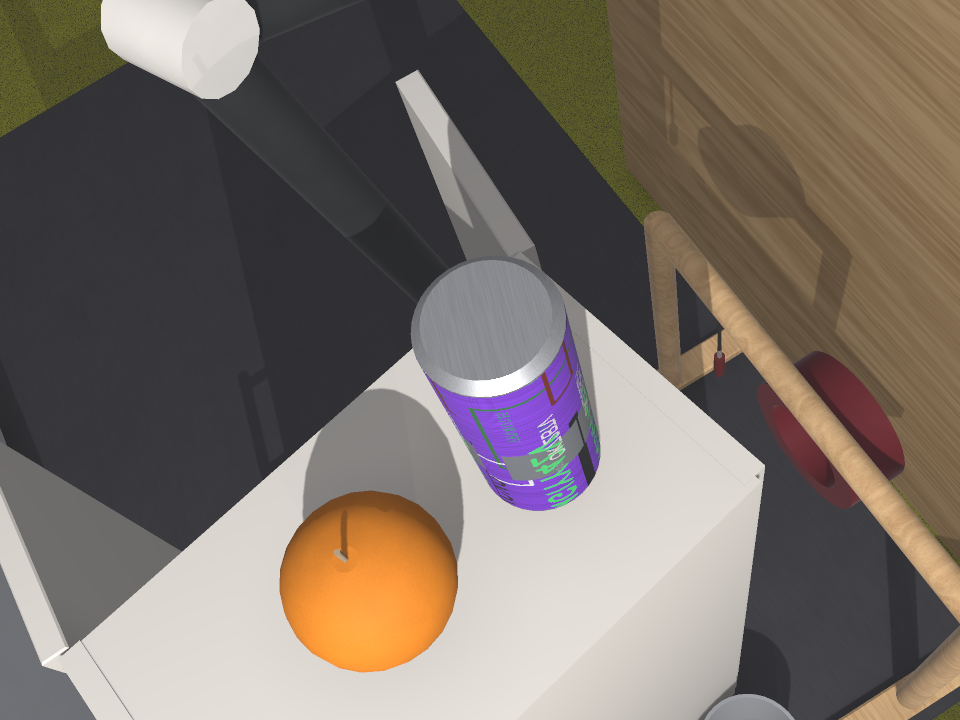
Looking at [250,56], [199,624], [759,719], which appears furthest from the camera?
[759,719]

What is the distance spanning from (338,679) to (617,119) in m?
2.12

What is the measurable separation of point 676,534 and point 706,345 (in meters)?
0.71

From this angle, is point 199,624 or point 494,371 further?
point 199,624

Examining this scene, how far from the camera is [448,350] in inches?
14.16

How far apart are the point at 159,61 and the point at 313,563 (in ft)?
0.94

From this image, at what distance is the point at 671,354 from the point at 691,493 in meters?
0.61

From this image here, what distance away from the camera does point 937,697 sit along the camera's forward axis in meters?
0.96

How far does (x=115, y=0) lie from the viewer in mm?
557

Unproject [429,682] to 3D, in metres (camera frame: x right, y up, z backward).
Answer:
(-0.021, -0.133, -0.449)

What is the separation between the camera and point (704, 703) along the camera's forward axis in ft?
2.89

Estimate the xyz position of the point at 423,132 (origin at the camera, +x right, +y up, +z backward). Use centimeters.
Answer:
(-3.1, 12.3, -59.0)

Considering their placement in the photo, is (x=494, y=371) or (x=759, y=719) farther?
(x=759, y=719)

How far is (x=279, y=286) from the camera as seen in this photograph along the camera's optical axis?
4.226ft

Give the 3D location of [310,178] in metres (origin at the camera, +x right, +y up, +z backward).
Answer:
(-0.109, 0.116, -0.699)

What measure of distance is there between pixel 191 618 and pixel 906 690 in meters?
0.67

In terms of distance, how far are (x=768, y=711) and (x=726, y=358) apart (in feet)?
1.19

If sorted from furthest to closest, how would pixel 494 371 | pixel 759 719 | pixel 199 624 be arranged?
1. pixel 759 719
2. pixel 199 624
3. pixel 494 371

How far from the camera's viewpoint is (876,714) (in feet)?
3.15

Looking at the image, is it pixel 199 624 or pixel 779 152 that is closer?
pixel 199 624

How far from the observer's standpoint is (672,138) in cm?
200.9

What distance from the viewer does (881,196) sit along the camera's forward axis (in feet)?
4.66

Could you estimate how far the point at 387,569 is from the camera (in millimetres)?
407
